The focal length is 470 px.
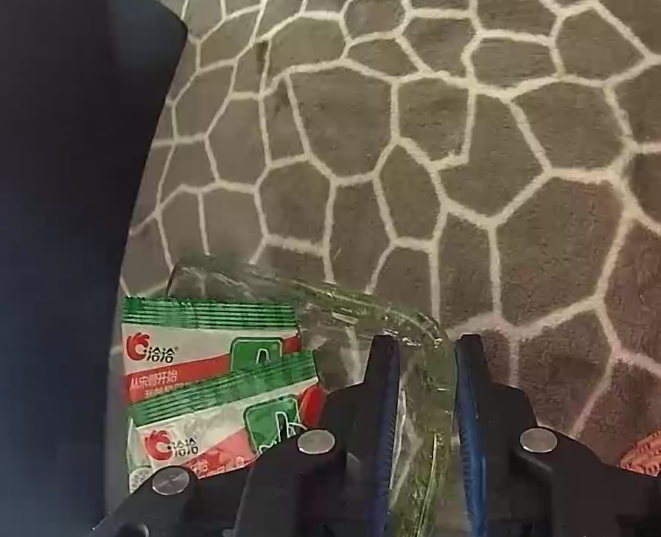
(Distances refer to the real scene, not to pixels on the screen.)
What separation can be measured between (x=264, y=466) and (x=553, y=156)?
0.348ft

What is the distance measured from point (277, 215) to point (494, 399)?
99 millimetres

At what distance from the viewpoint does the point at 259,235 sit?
0.17m

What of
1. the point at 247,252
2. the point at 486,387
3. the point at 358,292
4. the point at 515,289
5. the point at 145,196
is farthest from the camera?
the point at 145,196

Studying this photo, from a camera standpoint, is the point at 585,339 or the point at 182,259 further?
the point at 182,259

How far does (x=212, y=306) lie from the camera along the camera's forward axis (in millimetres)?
147

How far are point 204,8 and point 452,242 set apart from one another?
170mm

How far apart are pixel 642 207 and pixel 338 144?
96 millimetres

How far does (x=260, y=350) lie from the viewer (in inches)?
5.53

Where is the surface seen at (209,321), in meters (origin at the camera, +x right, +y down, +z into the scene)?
(-0.038, 0.017, 0.146)

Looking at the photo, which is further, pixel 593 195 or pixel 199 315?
pixel 199 315

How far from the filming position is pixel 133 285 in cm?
19.8

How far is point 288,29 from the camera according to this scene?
0.562 ft

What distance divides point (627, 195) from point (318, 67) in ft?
0.37

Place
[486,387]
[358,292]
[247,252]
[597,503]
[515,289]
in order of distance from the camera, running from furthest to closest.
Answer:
[247,252] > [358,292] > [515,289] > [486,387] > [597,503]

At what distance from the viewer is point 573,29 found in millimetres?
116

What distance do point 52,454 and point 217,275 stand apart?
11.9 cm

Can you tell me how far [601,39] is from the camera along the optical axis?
0.11m

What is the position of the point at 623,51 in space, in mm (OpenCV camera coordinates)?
(83, -64, 108)

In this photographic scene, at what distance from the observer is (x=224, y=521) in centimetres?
7.0

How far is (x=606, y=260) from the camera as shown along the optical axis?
0.11m

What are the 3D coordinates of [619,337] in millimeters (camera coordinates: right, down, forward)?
(73, 19, 104)

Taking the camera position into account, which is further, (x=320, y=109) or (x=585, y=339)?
(x=320, y=109)
